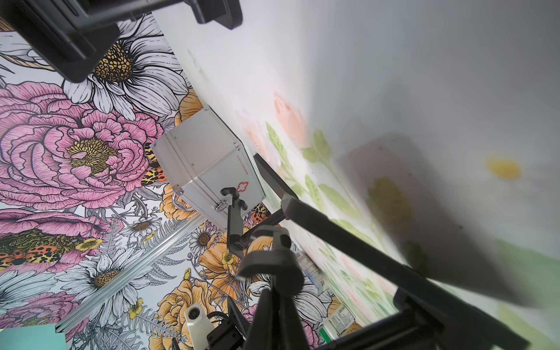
> Determine the distance from point x=219, y=17 to point x=156, y=267. Report lengths in centimetres.
94.0 cm
> What is the Euclidean distance between point x=179, y=306 and point x=396, y=38 in centimetres?
94.2 cm
> Depth to point x=156, y=267, please. Report lengths in centimetres.
82.6 cm
> Point x=179, y=306 farther than point x=425, y=77 by in centimetres?
69.2 cm
> Taking point x=219, y=17 as the closer one, how much farther is point x=224, y=135 in centimetres?
27.1 cm
> What distance is point x=416, y=122 from the camera at in centimetres?
7.6 cm
> Point x=416, y=122 is how far from point x=425, y=77 in centimetres?
1.6 cm
> Find the depth of point x=396, y=38. Report lengths in centimetres.
6.5 cm
